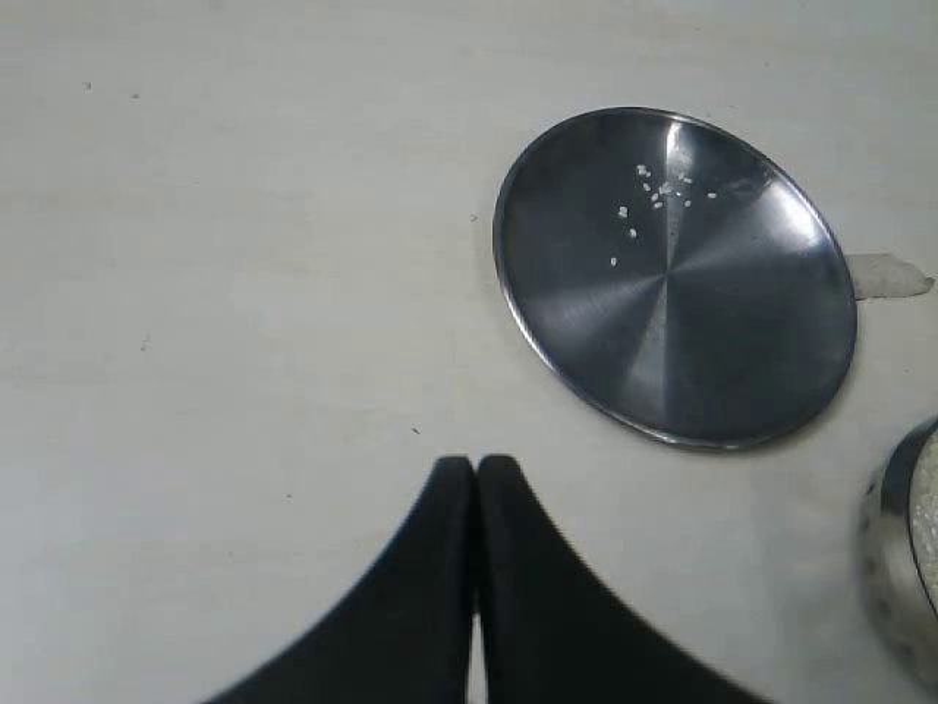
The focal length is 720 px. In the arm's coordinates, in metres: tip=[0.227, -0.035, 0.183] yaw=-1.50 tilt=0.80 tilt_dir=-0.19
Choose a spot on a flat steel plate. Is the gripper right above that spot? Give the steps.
Flat steel plate: pixel (674, 280)
Where the gripper would land: (348, 581)
Gap right in the picture ~ 0.163 m
Gap up in the picture ~ 0.152 m
Picture right, in the arm's axes = (cos(yaw), sin(yaw)) = (cos(-1.50), sin(-1.50)) = (0.071, -0.997)
Picture up, in the arm's axes = (-sin(yaw), cos(yaw)) = (0.997, 0.071)
Move = gap right * picture right + gap up * picture up = 0.163 * (0.071, -0.997) + 0.152 * (0.997, 0.071) = (0.163, -0.152) m
New position = tip + move = (0.227, -0.035) + (0.163, -0.152) = (0.390, -0.187) m
Distance to move = sqrt(0.163**2 + (-0.152)**2) = 0.223 m
Lined up (within 0.02 m)? 0.223 >= 0.02, so no
